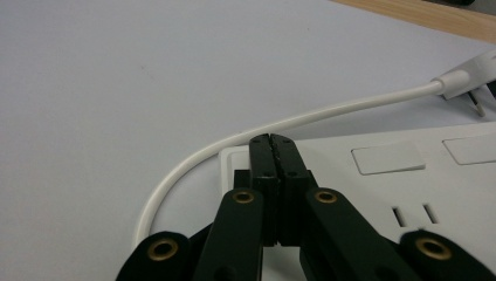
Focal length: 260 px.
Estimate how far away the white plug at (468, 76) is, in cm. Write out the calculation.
Physical span ≈ 1.6 cm
Endpoints: (463, 63), (474, 88)
Span in pixels = √((474 - 463)² + (88 - 63)²) = 27 px
Depth = focal length · physical span / span in pixels = 260 · 1.6 / 27 = 15.4 cm
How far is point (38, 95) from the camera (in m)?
0.187
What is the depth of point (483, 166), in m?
0.110
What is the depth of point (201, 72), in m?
0.195
